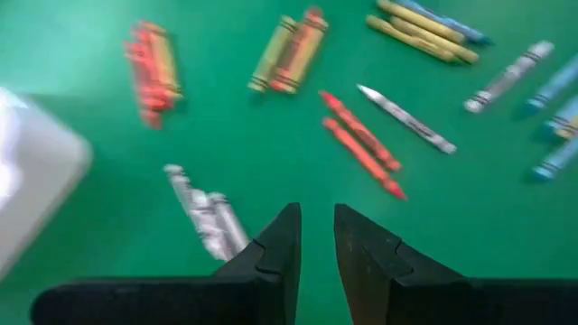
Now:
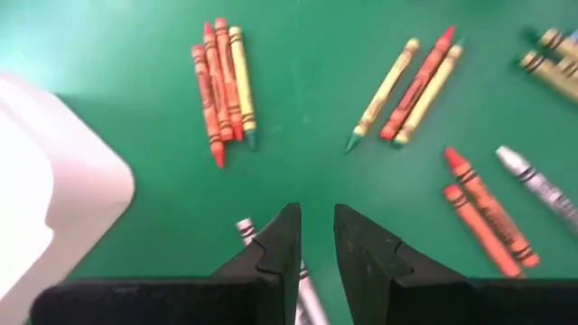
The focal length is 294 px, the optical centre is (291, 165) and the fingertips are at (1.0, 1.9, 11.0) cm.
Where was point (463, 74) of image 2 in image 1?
[332, 40]
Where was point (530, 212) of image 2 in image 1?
[388, 129]
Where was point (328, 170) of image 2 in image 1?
[236, 121]
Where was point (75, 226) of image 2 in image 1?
[38, 176]
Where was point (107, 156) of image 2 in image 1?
[67, 132]
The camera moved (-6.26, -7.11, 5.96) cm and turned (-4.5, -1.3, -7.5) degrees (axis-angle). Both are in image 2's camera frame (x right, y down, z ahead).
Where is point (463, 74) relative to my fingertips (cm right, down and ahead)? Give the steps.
Same point in image 1: (332, 40)
Lens distortion: small
Corrected for the turn = (332, 40) rotated by (4.5, 1.3, 7.5) degrees = (359, 18)
Shift in x = 359 − 463 = -104 px
Pixels from centre = 359 − 291 = 68 px
Depth = (focal length × move right − pixels from centre × move ahead) / shift = (294 × (-6.26) − 68 × 5.96) / (-104) = (-1840.44 − 405.28) / (-104) = -2245.72 / (-104) = 21.6 cm
Right of the camera ≈ 12.9 cm
Down from the camera ≈ -6.7 cm
From the fingertips = (right, down, depth) − fingertips = (12.9, -6.7, 21.6) − (1.0, 1.9, 11.0) = (11.9, -8.6, 10.6) cm
Is that point where the fingertips would close? no
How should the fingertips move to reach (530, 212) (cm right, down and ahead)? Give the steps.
Same point in image 1: (388, 129)
Lens distortion: small
Corrected for the turn = (388, 129) rotated by (4.5, 1.3, 7.5) degrees = (402, 119)
Shift in x = 402 − 530 = -128 px
Pixels from centre = 402 − 291 = 111 px
Depth = (focal length × move right − pixels from centre × move ahead) / shift = (294 × (-6.26) − 111 × 5.96) / (-128) = (-1840.44 − 661.56) / (-128) = -2502 / (-128) = 19.5 cm
Right of the camera ≈ 16.1 cm
Down from the camera ≈ 3.2 cm
From the fingertips = (right, down, depth) − fingertips = (16.1, 3.2, 19.5) − (1.0, 1.9, 11.0) = (15.1, 1.3, 8.5) cm
Is that point where the fingertips would close? no
